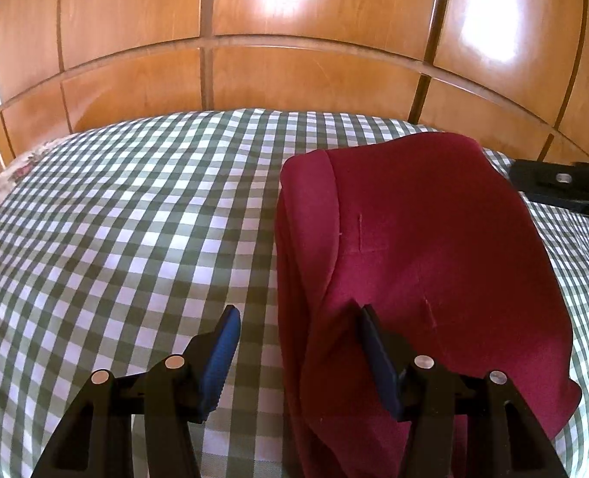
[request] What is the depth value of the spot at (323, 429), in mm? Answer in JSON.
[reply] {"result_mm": 92}
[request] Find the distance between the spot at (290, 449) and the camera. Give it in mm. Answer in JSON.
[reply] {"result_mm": 118}
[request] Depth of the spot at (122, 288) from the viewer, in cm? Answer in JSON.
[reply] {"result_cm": 18.6}
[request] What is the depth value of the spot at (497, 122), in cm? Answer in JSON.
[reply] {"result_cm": 41.0}
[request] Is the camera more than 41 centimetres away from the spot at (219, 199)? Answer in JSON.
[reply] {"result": false}
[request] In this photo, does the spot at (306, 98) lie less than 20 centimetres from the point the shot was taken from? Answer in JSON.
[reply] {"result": false}
